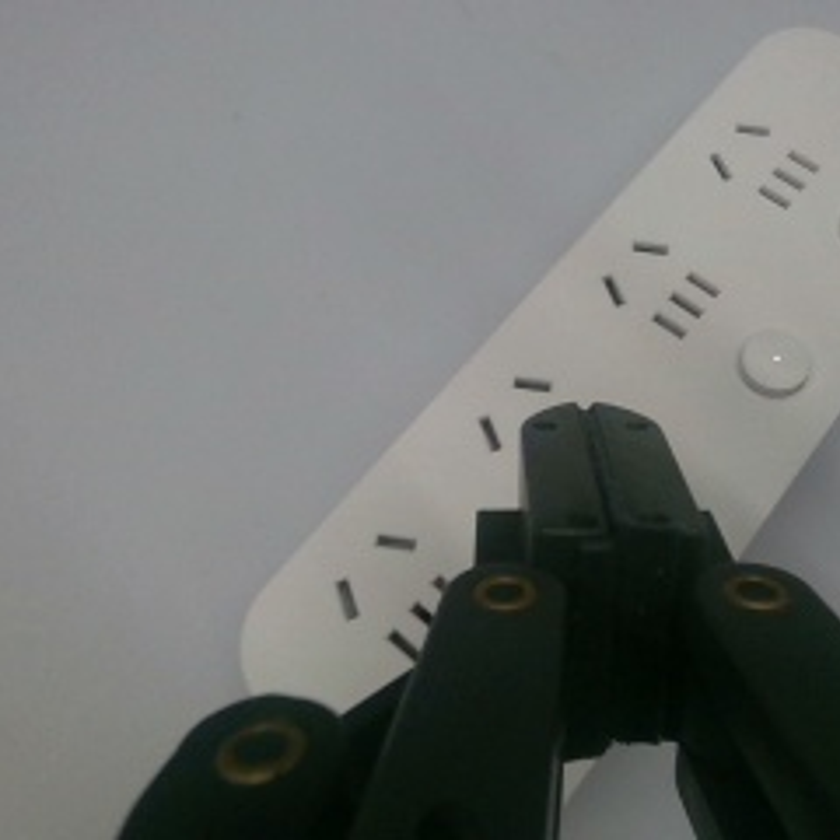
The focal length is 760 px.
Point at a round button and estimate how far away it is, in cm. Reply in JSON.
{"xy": [775, 355], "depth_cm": 15.3}
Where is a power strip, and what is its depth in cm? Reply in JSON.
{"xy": [712, 316], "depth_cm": 15.7}
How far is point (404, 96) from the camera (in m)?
0.215
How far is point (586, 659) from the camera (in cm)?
7.6
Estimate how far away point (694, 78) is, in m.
0.214
